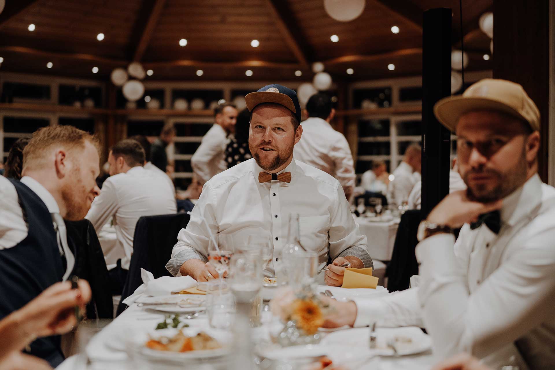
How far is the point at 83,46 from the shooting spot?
9.80 metres

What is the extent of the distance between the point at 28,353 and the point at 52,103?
1039 centimetres

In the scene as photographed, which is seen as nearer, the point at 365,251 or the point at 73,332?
the point at 73,332

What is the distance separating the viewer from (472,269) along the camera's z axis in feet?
5.07

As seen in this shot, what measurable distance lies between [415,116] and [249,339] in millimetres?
10493

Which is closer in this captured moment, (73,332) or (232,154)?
(73,332)

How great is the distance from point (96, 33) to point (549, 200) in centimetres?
946

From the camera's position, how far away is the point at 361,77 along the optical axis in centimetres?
1138

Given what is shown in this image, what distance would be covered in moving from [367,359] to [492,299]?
0.34 m

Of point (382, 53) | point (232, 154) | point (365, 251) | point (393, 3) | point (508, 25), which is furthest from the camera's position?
point (382, 53)

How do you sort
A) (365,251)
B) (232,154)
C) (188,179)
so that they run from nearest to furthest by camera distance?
(365,251)
(232,154)
(188,179)

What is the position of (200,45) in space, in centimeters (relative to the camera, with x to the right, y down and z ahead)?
(-151, -273, 1016)

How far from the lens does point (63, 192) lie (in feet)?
5.91

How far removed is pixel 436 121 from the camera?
2.91 metres

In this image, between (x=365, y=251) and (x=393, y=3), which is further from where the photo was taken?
(x=393, y=3)

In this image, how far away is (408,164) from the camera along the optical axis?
8.16m

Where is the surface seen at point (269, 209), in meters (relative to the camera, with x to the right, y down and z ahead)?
(-0.04, 0.12, 2.62)

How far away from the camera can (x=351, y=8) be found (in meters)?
5.47

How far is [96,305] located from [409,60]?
809 cm

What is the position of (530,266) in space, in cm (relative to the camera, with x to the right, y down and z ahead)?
(62, 20, 127)

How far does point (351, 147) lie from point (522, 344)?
1018cm

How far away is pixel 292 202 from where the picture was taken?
2654mm

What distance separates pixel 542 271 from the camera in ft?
4.16
